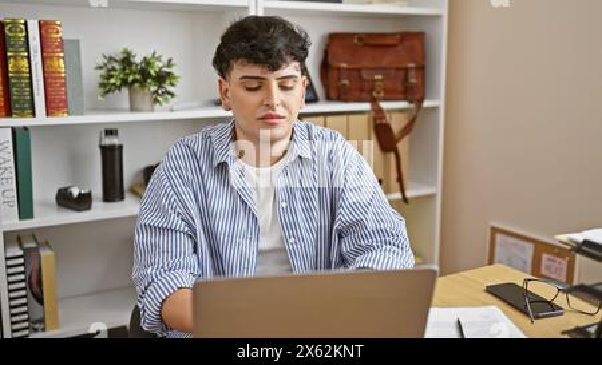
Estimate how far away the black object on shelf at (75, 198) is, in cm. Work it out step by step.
Edge pixels: (55, 193), (92, 203)
Real size ~ 12.4 cm
Size in pixels = sqrt((92 - 55)**2 + (203 - 193)**2) = 38 px
Focal length ~ 590 px
Depth = focal length * real size / size in pixels = 590 * 12.4 / 38 = 192.5 cm
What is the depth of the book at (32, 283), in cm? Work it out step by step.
Edge pixels: (28, 233), (40, 331)
Real size ~ 31.6 cm
Size in pixels = sqrt((40 - 28)**2 + (331 - 233)**2) = 99 px
Depth = focal length * real size / size in pixels = 590 * 31.6 / 99 = 188.3 cm
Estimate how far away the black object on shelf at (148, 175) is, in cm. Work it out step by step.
Edge pixels: (158, 162), (145, 185)
Real size ~ 9.5 cm
Size in pixels = sqrt((158 - 145)**2 + (185 - 162)**2) = 26 px
Depth = focal length * real size / size in pixels = 590 * 9.5 / 26 = 215.6 cm
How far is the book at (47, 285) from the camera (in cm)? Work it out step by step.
Edge pixels: (45, 240), (51, 331)
Real size ~ 29.6 cm
Size in pixels = sqrt((51 - 45)**2 + (331 - 240)**2) = 91 px
Depth = focal length * real size / size in pixels = 590 * 29.6 / 91 = 191.9 cm
